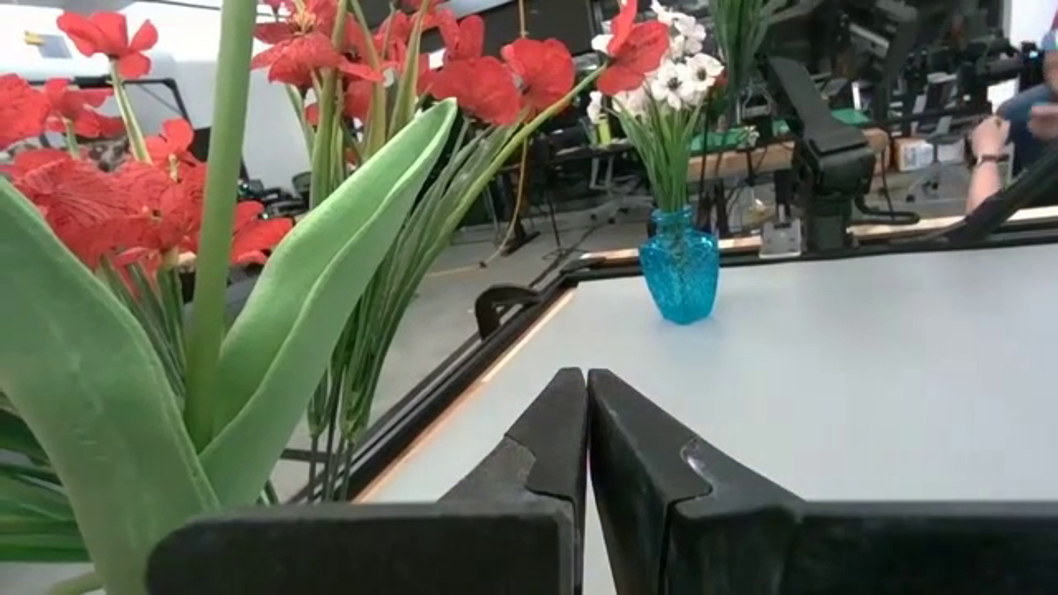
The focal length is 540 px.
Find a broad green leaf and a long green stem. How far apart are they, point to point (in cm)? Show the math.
Broad green leaf: at (324, 261), depth ≈ 10.4 cm
Long green stem: at (233, 83), depth ≈ 9.6 cm
Offset in the image plane ≈ 3.4 cm
Depth offset = 10.4 − 9.6 = 0.8 cm
Distance = √(offset in the image plane² + depth offset²) = √(3.4² + 0.8²) = 3.5 cm
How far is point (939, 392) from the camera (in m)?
0.387
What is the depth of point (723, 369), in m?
0.489
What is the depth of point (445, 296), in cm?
404.9
